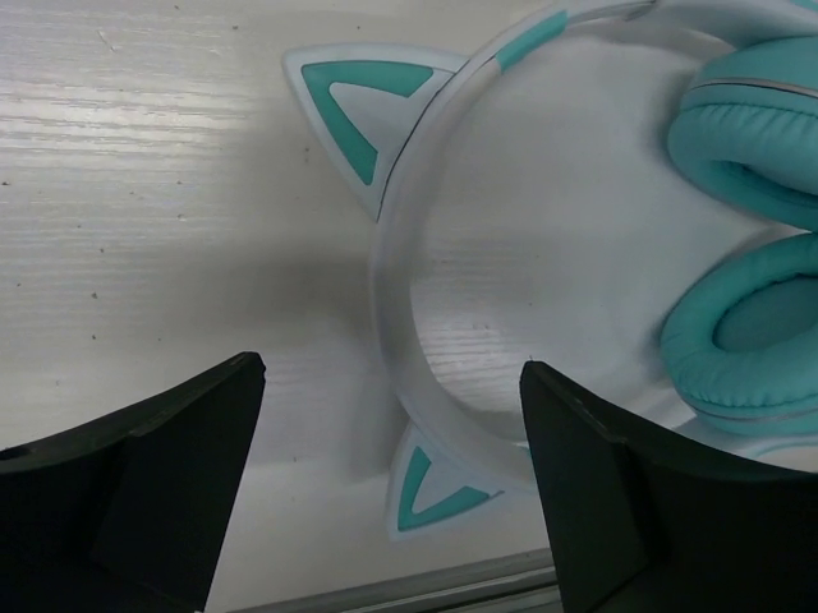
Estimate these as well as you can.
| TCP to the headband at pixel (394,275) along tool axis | 4 centimeters |
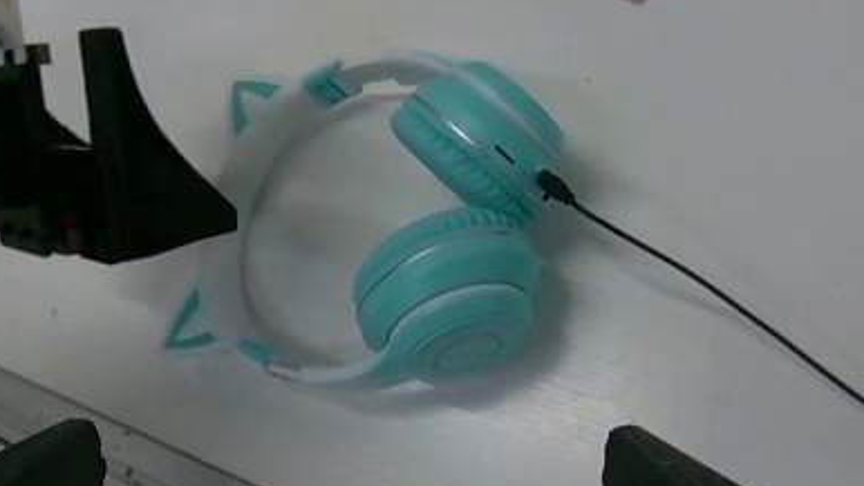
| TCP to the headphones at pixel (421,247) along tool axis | 19 centimeters |
